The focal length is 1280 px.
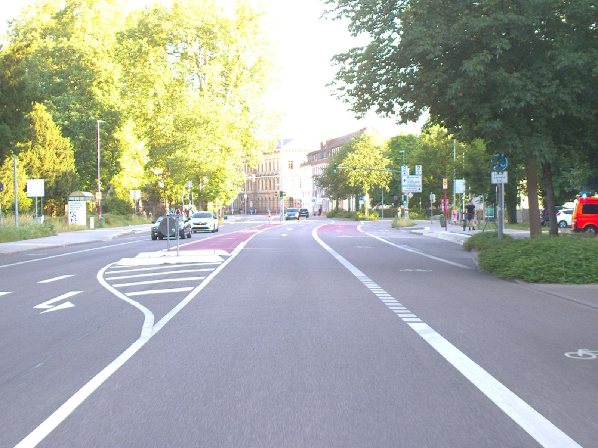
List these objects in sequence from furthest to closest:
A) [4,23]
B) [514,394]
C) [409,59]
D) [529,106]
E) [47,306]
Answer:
1. [4,23]
2. [409,59]
3. [529,106]
4. [47,306]
5. [514,394]

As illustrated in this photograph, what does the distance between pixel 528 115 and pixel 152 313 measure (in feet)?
47.0

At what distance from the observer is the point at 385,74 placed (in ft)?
98.3

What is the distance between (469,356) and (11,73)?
34.6m

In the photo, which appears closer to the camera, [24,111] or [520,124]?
[520,124]

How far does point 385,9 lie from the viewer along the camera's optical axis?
31.1 metres

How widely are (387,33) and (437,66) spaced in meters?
1.90

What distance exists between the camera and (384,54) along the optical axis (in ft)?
99.1

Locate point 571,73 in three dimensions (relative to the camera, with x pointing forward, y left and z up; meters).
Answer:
(29.91, -6.37, 3.49)

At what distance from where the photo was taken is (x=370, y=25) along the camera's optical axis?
32.0 m

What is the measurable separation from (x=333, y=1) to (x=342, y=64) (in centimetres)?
198

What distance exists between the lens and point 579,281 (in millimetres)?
25241

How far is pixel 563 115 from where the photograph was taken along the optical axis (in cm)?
2851

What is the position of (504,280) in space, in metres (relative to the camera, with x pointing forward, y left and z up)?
(27.11, -4.34, -1.18)

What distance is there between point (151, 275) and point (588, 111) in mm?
10614

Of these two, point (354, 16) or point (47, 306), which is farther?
point (354, 16)

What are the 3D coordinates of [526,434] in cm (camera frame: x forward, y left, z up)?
(865, -153, -141)

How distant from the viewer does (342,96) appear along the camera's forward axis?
31.1 meters

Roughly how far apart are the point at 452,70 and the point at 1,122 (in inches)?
748

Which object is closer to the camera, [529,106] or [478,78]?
[529,106]

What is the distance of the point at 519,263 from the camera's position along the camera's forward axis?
2760 centimetres

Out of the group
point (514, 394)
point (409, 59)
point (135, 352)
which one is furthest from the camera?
point (409, 59)

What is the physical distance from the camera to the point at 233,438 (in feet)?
27.3
